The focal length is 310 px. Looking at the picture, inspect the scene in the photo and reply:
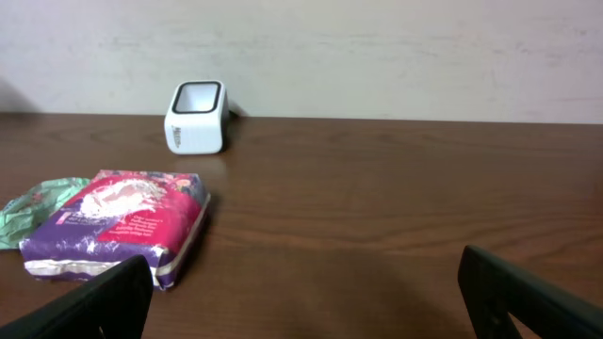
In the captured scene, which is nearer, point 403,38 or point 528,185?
point 528,185

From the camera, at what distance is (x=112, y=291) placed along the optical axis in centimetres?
7.5

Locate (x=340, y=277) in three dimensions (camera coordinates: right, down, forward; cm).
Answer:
(4.0, 10.3, 28.8)

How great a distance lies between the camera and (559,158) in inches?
18.15

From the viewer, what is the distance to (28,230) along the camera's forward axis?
0.304 meters

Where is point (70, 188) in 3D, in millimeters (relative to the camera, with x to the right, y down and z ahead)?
(-270, 24, 357)

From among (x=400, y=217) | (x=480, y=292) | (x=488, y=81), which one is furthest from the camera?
(x=488, y=81)

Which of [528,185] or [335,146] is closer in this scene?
[528,185]

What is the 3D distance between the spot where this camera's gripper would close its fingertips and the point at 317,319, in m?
0.182

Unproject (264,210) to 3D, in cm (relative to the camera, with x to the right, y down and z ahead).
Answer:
(-4.2, 5.1, 37.3)

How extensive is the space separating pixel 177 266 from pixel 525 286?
0.860 feet

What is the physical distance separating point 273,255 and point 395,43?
41.5 centimetres

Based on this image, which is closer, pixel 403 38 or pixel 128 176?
pixel 128 176

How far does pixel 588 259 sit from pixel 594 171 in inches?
8.14

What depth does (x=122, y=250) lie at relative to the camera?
0.252m

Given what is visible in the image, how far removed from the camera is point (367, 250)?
315 mm

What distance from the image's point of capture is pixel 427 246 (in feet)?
1.044

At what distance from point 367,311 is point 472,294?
19.0 cm

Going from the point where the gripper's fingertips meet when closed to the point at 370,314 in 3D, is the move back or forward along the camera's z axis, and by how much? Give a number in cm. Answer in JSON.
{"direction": "forward", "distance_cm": 16.0}

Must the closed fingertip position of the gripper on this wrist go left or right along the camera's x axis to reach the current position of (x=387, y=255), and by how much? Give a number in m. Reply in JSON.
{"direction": "right", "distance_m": 0.090}

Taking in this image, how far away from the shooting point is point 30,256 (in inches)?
10.13

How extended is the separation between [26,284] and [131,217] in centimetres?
12.3

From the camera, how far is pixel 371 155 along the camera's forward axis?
47.9cm

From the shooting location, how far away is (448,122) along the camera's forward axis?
57.7 cm

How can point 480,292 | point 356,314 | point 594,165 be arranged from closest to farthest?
point 480,292
point 356,314
point 594,165

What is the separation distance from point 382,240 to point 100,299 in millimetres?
293

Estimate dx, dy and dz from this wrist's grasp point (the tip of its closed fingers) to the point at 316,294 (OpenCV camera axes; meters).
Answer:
(0.016, 0.078, 0.178)
